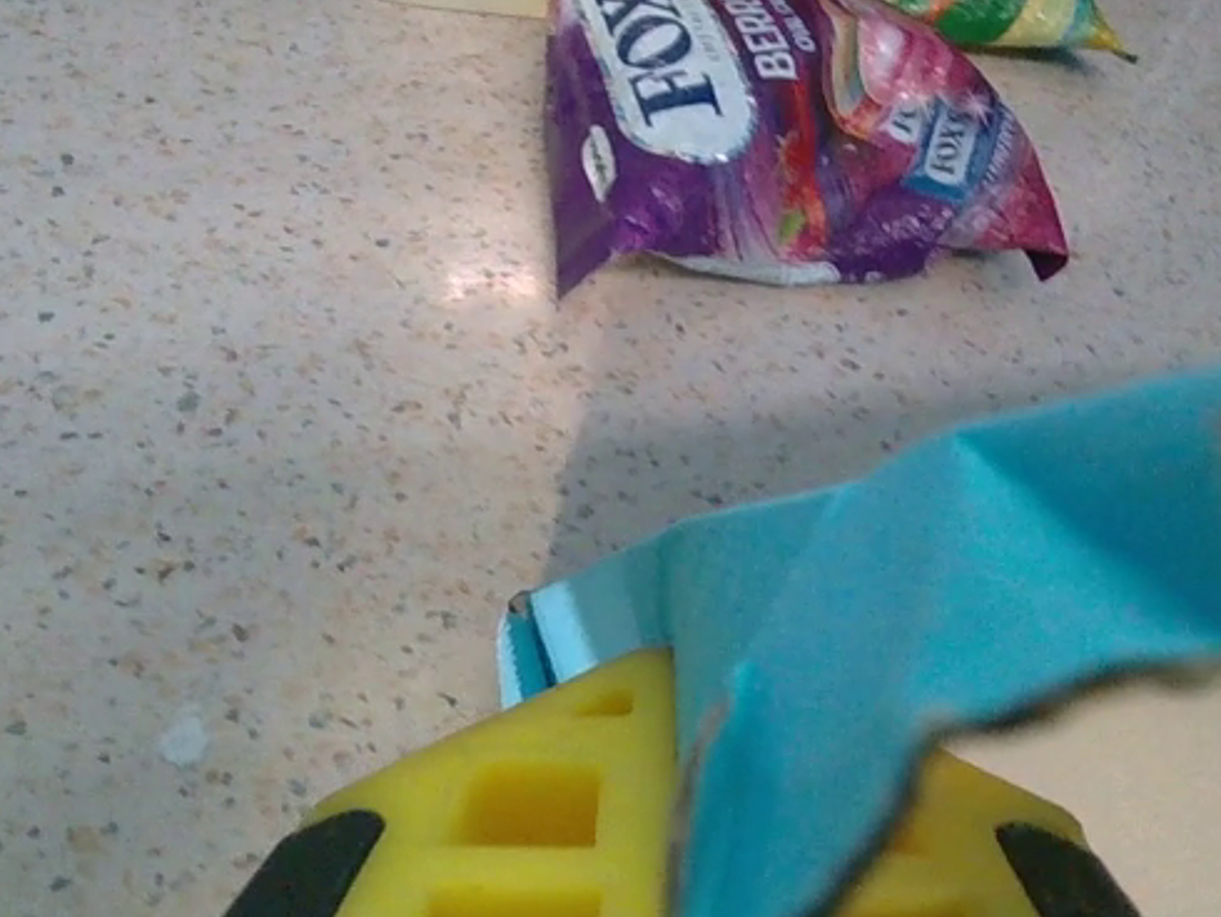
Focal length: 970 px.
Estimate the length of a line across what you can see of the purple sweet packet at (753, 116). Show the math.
Real span ≈ 13.0 cm
Edge pixels: (545, 124), (1006, 108)
Apparent span = √((1006 - 545)² + (124 - 108)²) = 461 px
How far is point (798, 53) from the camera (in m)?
0.251
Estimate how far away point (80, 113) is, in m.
0.249
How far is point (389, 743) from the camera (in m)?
0.166
